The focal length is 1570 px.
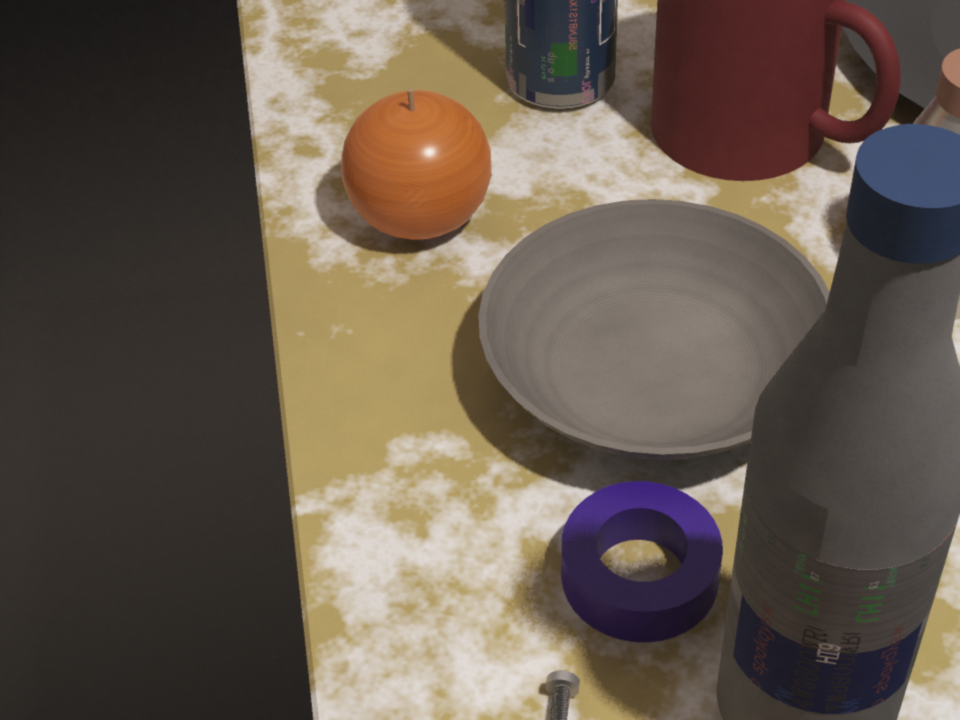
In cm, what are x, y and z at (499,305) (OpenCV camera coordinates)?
(0.8, -2.2, 62.4)

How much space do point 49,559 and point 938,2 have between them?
1038mm

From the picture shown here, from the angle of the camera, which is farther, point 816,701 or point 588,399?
point 588,399

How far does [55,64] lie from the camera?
2.069 metres

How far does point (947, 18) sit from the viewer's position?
0.784m

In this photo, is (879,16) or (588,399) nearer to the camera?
(588,399)

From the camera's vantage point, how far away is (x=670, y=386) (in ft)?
2.036

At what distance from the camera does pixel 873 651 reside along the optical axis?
1.489 ft

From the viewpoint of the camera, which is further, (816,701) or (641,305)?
(641,305)

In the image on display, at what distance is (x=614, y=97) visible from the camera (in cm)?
75.6

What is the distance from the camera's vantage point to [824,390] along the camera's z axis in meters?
0.399

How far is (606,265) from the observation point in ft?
2.151

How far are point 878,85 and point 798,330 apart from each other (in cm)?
11.8

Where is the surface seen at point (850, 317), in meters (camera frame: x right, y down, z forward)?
(0.091, -0.010, 0.383)

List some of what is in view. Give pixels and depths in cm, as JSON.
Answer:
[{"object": "mug", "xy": [759, 83], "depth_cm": 67.1}]

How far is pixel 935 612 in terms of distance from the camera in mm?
549

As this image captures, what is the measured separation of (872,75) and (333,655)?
403 millimetres

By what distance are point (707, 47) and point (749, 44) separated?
0.060 feet
